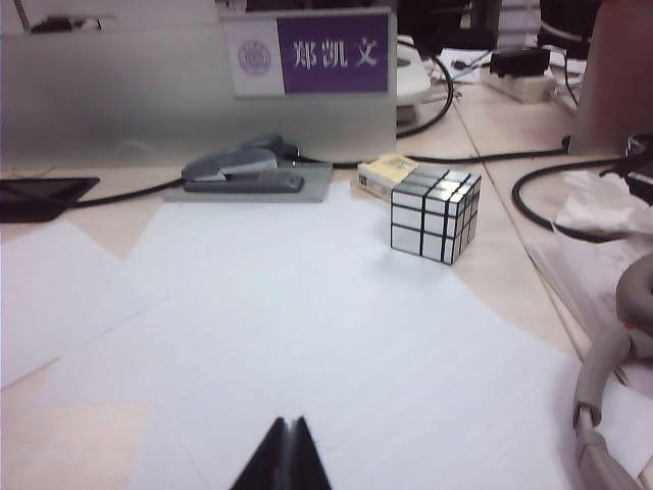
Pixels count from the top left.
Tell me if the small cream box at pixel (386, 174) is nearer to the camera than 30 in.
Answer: yes
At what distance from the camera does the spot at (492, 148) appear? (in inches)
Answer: 23.4 in
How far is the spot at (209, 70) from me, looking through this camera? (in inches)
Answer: 21.1 in
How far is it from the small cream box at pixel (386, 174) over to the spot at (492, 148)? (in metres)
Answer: 0.195 m
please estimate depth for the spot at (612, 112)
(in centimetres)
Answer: 53.3 cm
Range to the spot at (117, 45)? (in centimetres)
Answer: 53.6 cm
